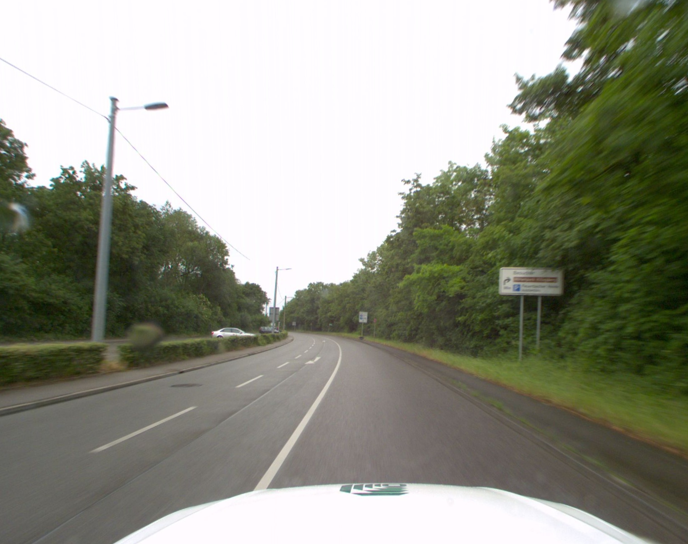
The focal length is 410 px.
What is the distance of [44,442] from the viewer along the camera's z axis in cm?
566

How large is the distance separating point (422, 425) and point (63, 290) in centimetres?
3916

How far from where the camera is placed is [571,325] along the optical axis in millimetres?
13360

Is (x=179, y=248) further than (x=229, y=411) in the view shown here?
Yes

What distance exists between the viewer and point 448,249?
23882 mm

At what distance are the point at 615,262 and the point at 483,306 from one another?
279 inches

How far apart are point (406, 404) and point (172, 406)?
4.77 m

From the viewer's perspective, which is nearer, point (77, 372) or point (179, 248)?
point (77, 372)

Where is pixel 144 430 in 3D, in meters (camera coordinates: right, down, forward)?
(-3.11, 2.46, 6.30)

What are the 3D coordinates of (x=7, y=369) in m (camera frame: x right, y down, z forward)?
(-7.80, 2.28, 9.75)

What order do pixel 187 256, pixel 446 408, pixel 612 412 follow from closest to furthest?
pixel 612 412 < pixel 446 408 < pixel 187 256

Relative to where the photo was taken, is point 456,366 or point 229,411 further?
point 456,366

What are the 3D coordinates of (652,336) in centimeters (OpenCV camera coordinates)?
(748, 153, 930)

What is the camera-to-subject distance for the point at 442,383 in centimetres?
1103

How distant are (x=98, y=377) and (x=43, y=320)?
28388mm

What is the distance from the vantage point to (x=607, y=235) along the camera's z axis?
1032cm

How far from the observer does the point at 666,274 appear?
321 inches

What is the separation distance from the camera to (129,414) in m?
7.58

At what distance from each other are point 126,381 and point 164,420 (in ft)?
19.9

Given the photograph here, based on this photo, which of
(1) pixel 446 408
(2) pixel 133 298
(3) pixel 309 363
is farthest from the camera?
(2) pixel 133 298

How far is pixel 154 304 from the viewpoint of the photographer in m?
53.1

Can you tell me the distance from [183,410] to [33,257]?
139 feet

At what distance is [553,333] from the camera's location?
48.4ft
